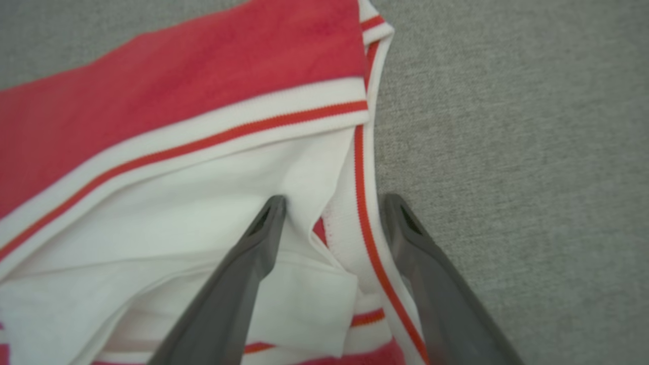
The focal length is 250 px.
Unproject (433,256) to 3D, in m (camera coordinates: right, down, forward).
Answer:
(0.032, 0.022, 0.073)

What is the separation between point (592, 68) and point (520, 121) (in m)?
0.038

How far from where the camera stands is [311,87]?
0.296 ft

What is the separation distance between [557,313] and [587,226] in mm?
34

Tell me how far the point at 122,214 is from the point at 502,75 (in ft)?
0.527

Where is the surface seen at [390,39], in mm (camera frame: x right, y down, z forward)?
(26, -57, 99)

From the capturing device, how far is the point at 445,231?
0.305ft

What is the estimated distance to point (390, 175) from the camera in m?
0.095

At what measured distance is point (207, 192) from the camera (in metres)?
0.097

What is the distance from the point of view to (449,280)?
0.217 ft

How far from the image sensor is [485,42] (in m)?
0.096

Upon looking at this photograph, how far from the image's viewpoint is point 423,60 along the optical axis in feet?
0.321

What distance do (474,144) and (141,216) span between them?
13.4 centimetres

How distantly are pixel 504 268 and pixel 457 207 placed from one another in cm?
2.8

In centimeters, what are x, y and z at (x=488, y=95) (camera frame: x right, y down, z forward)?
(6.3, -3.3, 9.5)

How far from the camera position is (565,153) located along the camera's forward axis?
9.1 cm

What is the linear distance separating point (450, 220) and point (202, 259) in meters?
0.096

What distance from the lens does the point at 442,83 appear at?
96 mm
